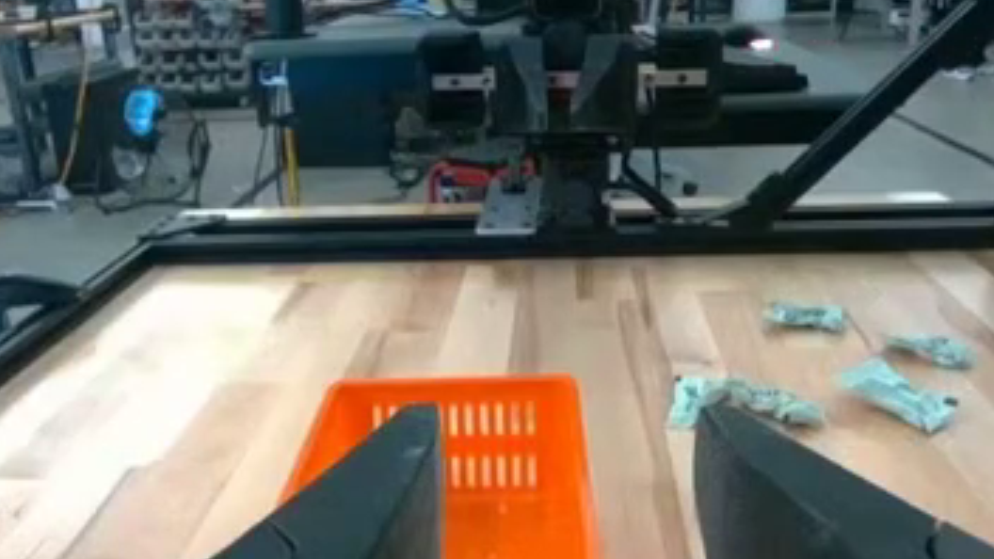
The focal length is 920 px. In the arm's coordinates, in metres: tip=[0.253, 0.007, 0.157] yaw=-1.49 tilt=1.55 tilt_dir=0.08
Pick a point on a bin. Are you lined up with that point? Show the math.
Bin: at (475, 509)
Spot straight below the gripper: below the picture
Error right in the picture ≈ -0.021 m
Error up in the picture ≈ 0.186 m
Picture right, in the arm's axes = (cos(yaw), sin(yaw)) = (cos(-1.49), sin(-1.49)) = (0.081, -0.997)
Picture up, in the arm's axes = (-sin(yaw), cos(yaw)) = (0.997, 0.081)
Move = error right * picture right + error up * picture up = -0.021 * (0.081, -0.997) + 0.186 * (0.997, 0.081) = (0.184, 0.036) m
Goal = tip + move = (0.253, 0.007) + (0.184, 0.036) = (0.437, 0.043) m
Distance to move = sqrt(0.184^2 + 0.036^2) = 0.187 m
Lined up (within 0.02 m)? 0.187 >= 0.02, so no
